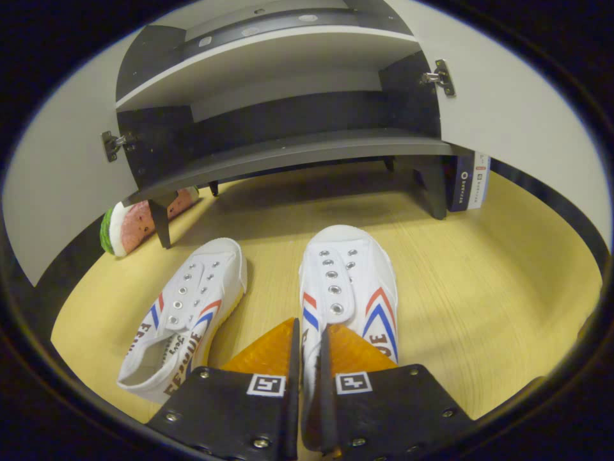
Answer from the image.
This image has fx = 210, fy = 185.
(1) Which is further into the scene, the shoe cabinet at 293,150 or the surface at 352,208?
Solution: the surface at 352,208
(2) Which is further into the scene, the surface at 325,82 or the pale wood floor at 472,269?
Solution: the surface at 325,82
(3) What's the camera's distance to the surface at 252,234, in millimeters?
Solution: roughly 326 mm
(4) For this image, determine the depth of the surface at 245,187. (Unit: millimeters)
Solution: roughly 535 mm
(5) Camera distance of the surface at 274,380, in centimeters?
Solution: roughly 6.4 cm
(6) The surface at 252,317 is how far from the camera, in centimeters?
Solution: roughly 19.0 cm
